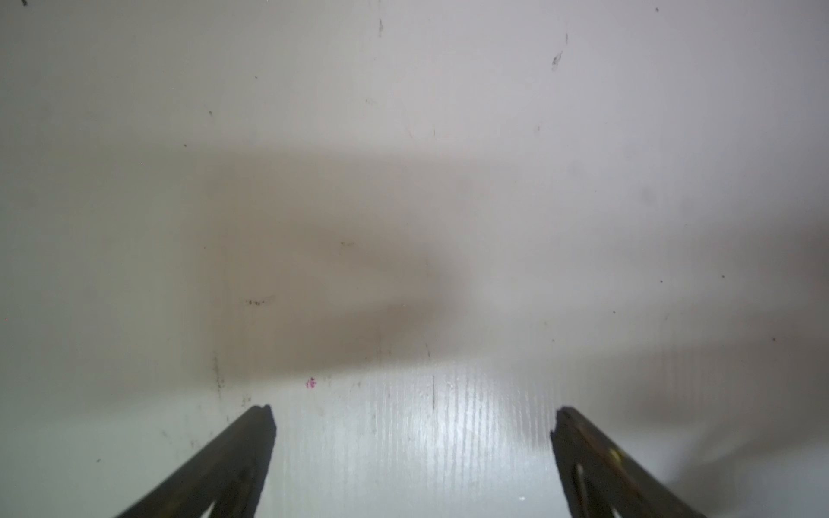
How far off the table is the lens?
13.7 centimetres.
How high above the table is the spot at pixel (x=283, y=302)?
0.0 centimetres.
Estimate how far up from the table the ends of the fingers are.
4.3 centimetres.
